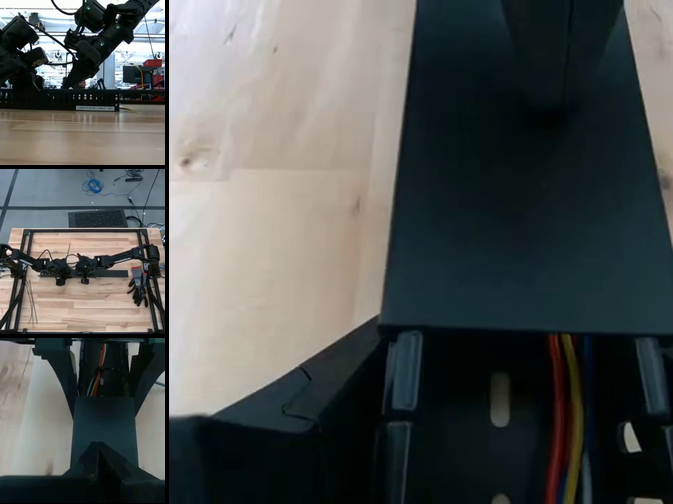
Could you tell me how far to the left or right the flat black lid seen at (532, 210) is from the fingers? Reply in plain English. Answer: For the fingers to line up with the flat black lid seen at (532, 210), the hand should shift 0.1 cm to the right.
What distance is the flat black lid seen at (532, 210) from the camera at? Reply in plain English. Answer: The distance from the camera to the flat black lid seen at (532, 210) is 8.4 cm.
